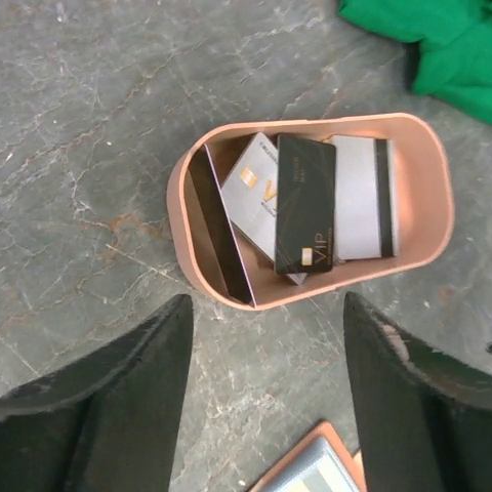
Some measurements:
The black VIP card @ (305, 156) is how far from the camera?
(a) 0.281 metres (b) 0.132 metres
(a)
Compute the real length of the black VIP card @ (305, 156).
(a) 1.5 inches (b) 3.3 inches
(b)
